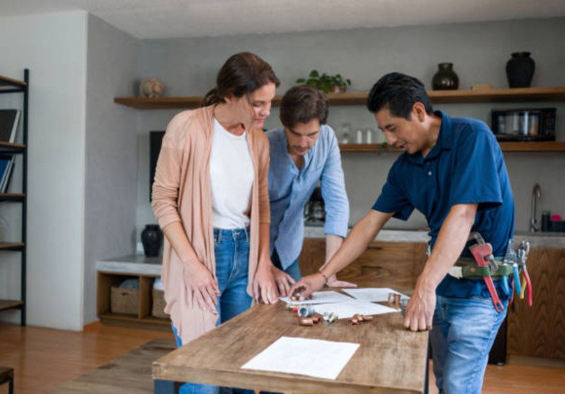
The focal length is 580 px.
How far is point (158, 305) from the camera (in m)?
4.664
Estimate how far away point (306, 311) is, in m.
1.564
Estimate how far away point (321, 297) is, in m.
1.840
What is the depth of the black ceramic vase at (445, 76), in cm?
440.6
